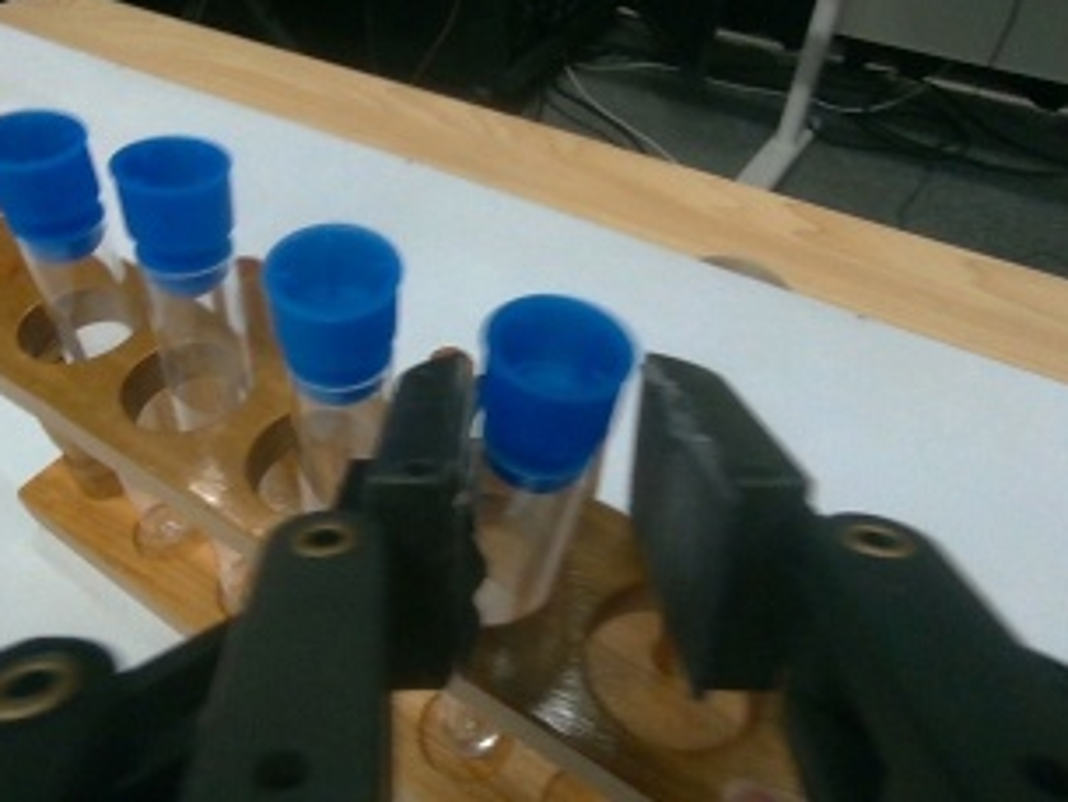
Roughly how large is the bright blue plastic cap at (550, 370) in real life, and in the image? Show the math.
Actual size ≈ 1.8 cm
Edge pixels: (508, 477), (578, 302)
Apparent size = √((578 - 508)² + (477 - 302)²) = 188 px
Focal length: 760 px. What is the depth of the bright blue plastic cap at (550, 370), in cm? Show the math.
Distance from the camera = focal length · actual size / apparent size = 760 · 1.8 / 188 = 7.3 cm
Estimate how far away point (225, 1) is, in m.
1.44
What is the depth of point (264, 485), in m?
0.13
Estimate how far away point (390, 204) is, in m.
0.32
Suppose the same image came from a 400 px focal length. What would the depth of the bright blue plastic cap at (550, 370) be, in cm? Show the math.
Distance from the camera = focal length · actual size / apparent size = 400 · 1.8 / 188 = 3.8 cm
